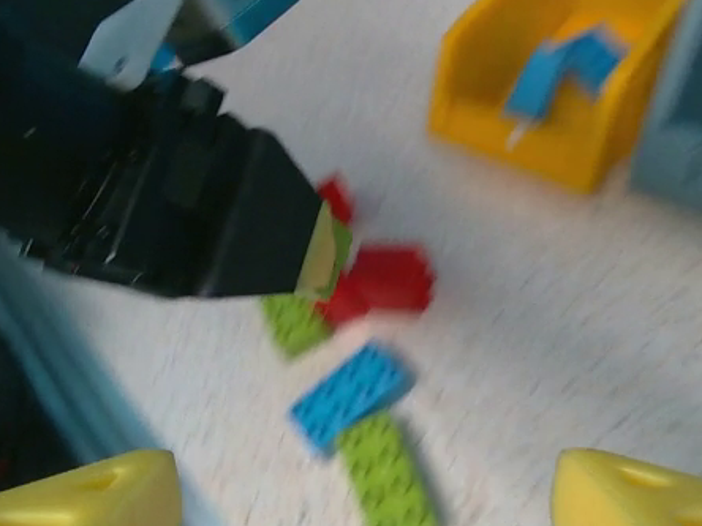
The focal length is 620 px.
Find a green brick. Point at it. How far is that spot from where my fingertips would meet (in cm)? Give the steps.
Where the fingertips would meet: at (364, 480), depth ≈ 9.3 cm
Green brick: at (396, 504), depth ≈ 29.5 cm
Forward = object depth - fingertip depth = 29.5 - 9.3 = 20.2 cm
Right of the fingertips ≈ 1.8 cm
Down from the fingertips ≈ 8.7 cm
Total distance = sqrt(forward^2 + right^2 + down^2) = sqrt(20.2^2 + 1.8^2 + 8.7^2) = 22.1 cm
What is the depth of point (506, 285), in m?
0.36
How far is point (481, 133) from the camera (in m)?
0.39
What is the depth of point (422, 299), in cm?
36.5
